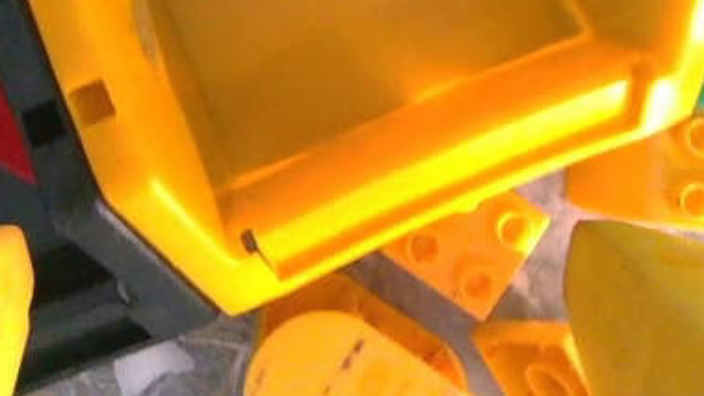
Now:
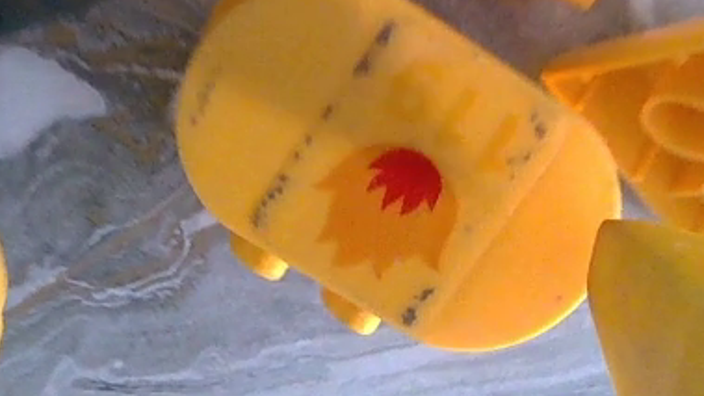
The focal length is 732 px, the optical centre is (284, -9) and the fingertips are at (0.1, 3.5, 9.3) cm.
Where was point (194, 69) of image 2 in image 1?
[253, 364]
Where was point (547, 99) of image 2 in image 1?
[453, 384]
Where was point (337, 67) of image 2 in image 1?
[331, 365]
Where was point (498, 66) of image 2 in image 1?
[423, 364]
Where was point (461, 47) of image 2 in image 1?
[402, 353]
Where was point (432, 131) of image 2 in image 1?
out of view
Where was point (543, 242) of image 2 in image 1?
out of view
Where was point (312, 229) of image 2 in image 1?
out of view
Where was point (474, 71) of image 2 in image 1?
[410, 368]
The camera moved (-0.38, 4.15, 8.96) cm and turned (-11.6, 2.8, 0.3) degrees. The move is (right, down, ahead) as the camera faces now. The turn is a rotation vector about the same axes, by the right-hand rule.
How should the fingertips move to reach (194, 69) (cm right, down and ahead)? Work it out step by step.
Same point in image 1: (253, 364)
Lens distortion: small
Corrected for the turn = (253, 364) rotated by (11.6, -2.8, -0.3) degrees = (222, 194)
Disparity in y = 194 - 69 = 125 px
Pixels from centre = 194 - (-9) = 203 px
Depth = (focal length * move down - pixels from centre * move ahead) / disparity = (732 * 4.15 - 203 * 8.96) / 125 = (3037.8 - 1818.88) / 125 = 1218.92 / 125 = 9.8 cm
Right of the camera = (x - centre x) * depth / focal length = (194 - 284) * 9.8 / 732 = -1.2 cm
Down from the camera = (y - centre y) * depth / focal length = (69 - (-9)) * 9.8 / 732 = 1.0 cm
Offset = (right, down, depth) - fingertips = (-1.2, 1.0, 9.8) - (0.1, 3.5, 9.3) = (-1.3, -2.5, 0.5) cm
Between the fingers? no
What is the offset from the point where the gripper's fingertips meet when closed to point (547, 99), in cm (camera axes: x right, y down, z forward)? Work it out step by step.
Same point in image 1: (453, 384)
Lens distortion: small
Corrected for the turn = (453, 384) rotated by (11.6, -2.8, -0.3) degrees = (405, 206)
Disparity in x = 405 - 547 = -142 px
Pixels from centre = 405 - 284 = 121 px
Depth = (focal length * move right - pixels from centre * move ahead) / disparity = (732 * (-0.38) - 121 * 8.96) / (-142) = (-278.16 - 1084.16) / (-142) = -1362.32 / (-142) = 9.6 cm
Right of the camera = (x - centre x) * depth / focal length = (547 - 284) * 9.6 / 732 = 3.4 cm
Down from the camera = (y - centre y) * depth / focal length = (99 - (-9)) * 9.6 / 732 = 1.4 cm
Offset = (right, down, depth) - fingertips = (3.4, 1.4, 9.6) - (0.1, 3.5, 9.3) = (3.3, -2.1, 0.3) cm
Between the fingers? maybe
